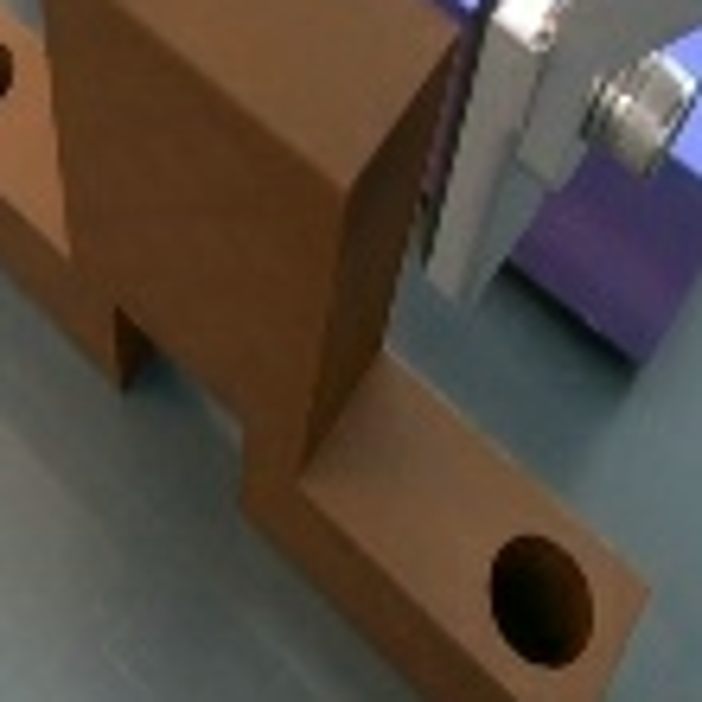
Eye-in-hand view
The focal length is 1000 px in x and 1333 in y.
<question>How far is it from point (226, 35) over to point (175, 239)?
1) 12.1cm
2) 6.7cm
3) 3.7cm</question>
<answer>3) 3.7cm</answer>
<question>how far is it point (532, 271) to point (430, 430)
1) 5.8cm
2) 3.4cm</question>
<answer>1) 5.8cm</answer>
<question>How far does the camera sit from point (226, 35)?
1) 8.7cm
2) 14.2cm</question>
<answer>2) 14.2cm</answer>
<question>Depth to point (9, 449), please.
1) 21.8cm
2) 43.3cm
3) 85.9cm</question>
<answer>1) 21.8cm</answer>
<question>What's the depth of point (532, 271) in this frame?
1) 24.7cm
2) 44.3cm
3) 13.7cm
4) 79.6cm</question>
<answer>1) 24.7cm</answer>
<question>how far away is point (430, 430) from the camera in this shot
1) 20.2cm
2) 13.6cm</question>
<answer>1) 20.2cm</answer>
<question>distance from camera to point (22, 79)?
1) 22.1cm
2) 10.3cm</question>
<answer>1) 22.1cm</answer>
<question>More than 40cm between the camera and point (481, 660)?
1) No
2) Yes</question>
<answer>1) No</answer>
